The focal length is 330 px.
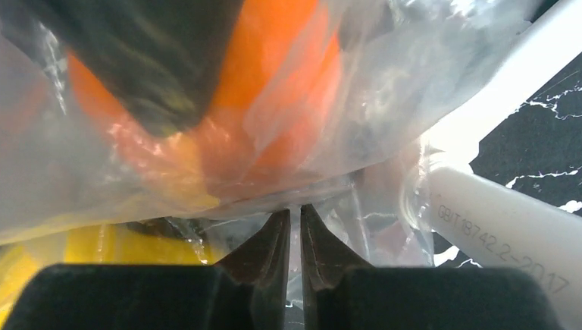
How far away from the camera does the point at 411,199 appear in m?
0.13

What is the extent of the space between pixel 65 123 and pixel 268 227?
10.6 centimetres

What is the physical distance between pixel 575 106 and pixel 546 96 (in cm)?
2.2

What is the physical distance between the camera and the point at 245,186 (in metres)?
0.14

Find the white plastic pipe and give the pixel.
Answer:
(523,240)

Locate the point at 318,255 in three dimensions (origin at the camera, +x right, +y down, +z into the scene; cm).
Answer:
(0.8, 2.5, 8.9)

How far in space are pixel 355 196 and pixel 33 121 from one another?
0.15 metres

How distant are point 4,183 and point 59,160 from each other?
24 millimetres

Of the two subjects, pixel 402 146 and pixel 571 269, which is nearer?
pixel 571 269

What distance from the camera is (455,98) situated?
0.16 meters

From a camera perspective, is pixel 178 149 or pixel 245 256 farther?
pixel 178 149

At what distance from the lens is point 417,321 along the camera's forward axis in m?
0.03

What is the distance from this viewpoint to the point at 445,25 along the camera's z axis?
0.544 ft

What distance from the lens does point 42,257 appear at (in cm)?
15.8

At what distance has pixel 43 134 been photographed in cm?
14.5

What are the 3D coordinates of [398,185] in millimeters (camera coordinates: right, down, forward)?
(47, 9, 140)

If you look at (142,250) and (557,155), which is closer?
(142,250)

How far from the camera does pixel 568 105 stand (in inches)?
7.30
